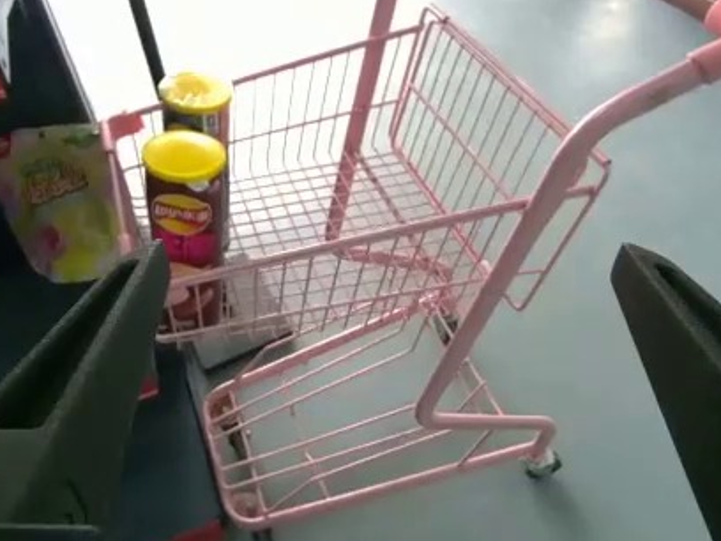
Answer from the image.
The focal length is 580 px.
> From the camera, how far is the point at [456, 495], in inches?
45.6 in, roughly.
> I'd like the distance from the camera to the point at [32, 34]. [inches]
About 26.7 in.
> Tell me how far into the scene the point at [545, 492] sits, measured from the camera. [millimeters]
Approximately 1170 mm.
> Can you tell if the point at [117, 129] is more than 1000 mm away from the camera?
No.
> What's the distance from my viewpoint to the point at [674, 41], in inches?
Its depth is about 100.5 in.
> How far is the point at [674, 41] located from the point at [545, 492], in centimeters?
It's about 222.3 cm.
